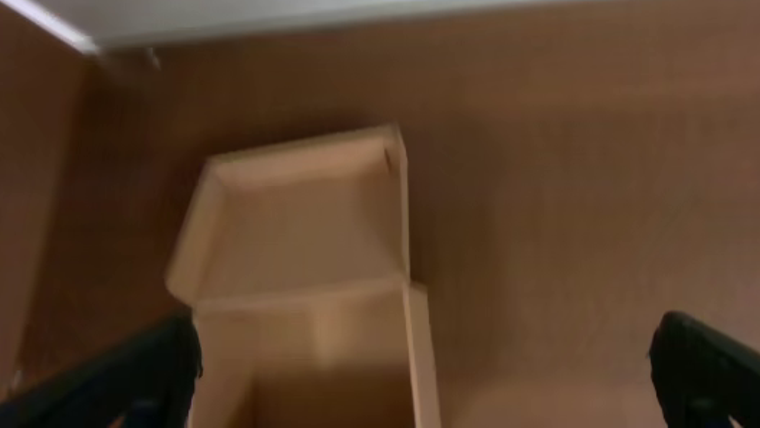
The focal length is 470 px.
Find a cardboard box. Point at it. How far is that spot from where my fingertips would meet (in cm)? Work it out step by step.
Where the fingertips would meet: at (426, 335), depth ≈ 9.5 cm
Cardboard box: at (290, 274), depth ≈ 42.9 cm
Ahead = object depth - fingertip depth = 42.9 - 9.5 = 33.4 cm
Right of the fingertips ≈ -12.8 cm
Down from the fingertips ≈ 6.2 cm
Distance = √(ahead² + right² + down²) = √(33.4² + (-12.8)² + 6.2²) = 36.3 cm
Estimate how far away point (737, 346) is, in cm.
7.6
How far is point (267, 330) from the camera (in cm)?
49.0
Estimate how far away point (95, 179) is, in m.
0.59
